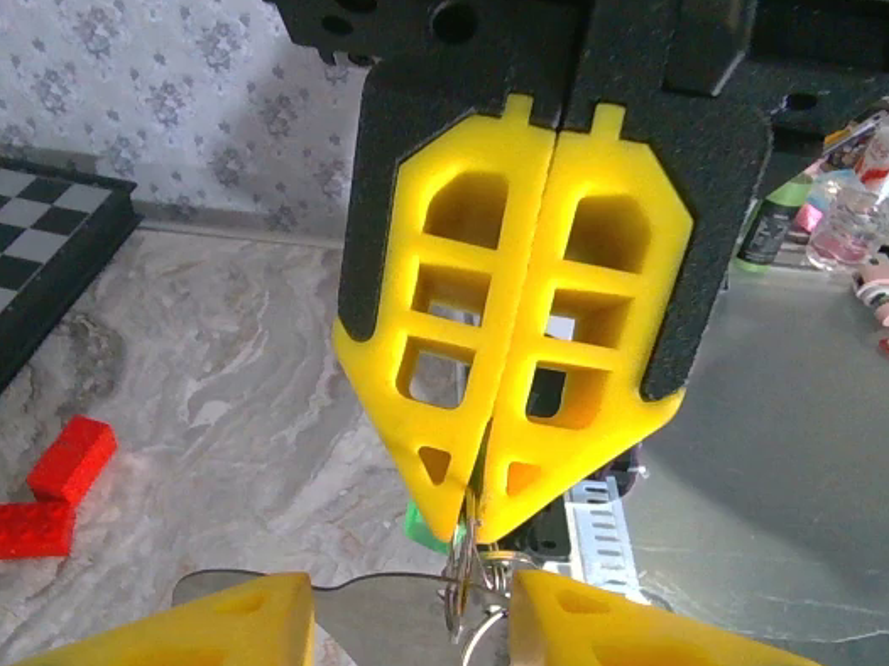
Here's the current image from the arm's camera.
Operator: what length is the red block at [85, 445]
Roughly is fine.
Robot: around 6 cm
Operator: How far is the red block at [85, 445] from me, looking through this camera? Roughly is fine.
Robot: around 47 cm
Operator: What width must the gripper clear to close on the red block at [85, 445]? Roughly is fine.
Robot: around 4 cm
